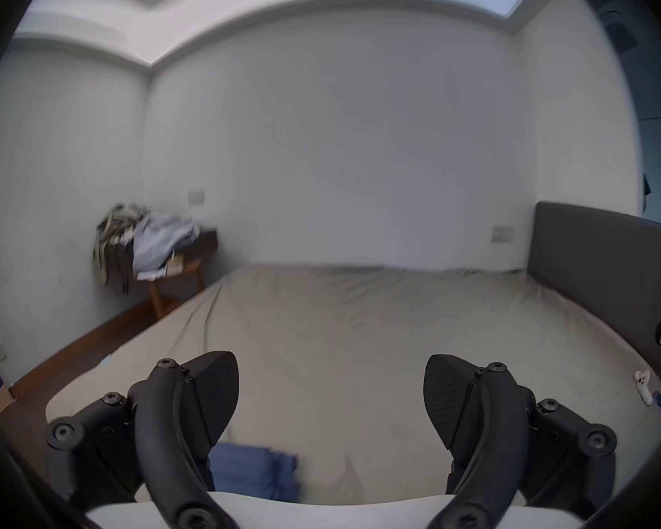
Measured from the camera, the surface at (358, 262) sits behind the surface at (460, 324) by 65.1 cm.
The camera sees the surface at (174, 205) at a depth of 152.6 cm.
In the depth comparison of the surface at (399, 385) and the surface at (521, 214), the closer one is the surface at (399, 385).
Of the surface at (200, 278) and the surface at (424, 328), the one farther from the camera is the surface at (200, 278).
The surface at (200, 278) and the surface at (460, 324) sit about 141.6 cm from each other.
